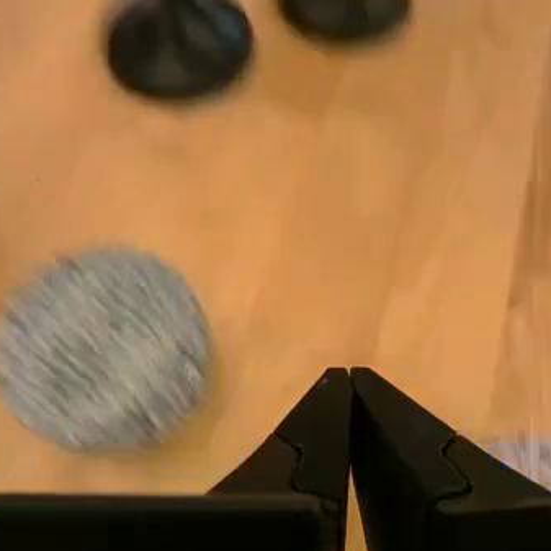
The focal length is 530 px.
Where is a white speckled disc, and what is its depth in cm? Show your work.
Pixel: (100, 331)
Edge pixels: (99, 250), (99, 448)
Span in the image = 448 - 250 = 198 px
Real span: about 5.9 cm
Distance = focal length * real span / span in the image = 530 * 5.9 / 198 = 15.8 cm
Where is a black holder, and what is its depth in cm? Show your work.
Pixel: (180, 38)
Edge pixels: (108, 49), (250, 49)
Span in the image = 250 - 108 = 142 px
Real span: about 6.4 cm
Distance = focal length * real span / span in the image = 530 * 6.4 / 142 = 23.9 cm
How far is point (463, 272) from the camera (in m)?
0.215
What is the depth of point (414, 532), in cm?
6.4
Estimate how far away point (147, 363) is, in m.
0.151
